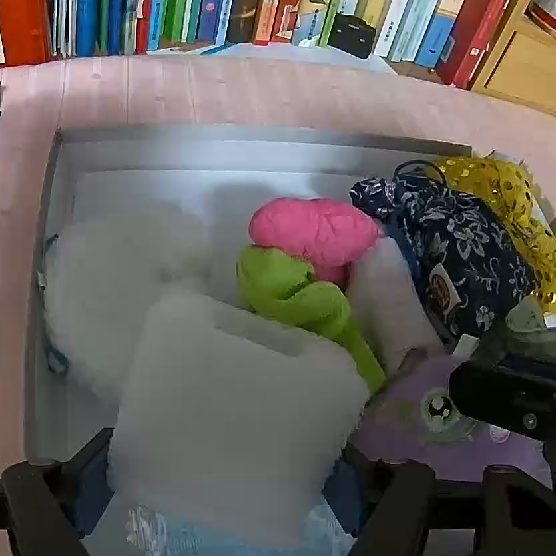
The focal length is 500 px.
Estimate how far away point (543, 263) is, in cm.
22.9
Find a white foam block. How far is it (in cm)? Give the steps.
Position in the image: (237, 417)
Endpoints: (126, 384), (336, 457)
Size in pixels = sqrt((336 - 126)**2 + (457 - 384)**2) = 222 px
True size ~ 5.8 cm
Depth = focal length * true size / size in pixels = 500 * 5.8 / 222 = 13.1 cm
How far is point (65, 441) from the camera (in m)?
0.182
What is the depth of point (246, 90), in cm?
32.0
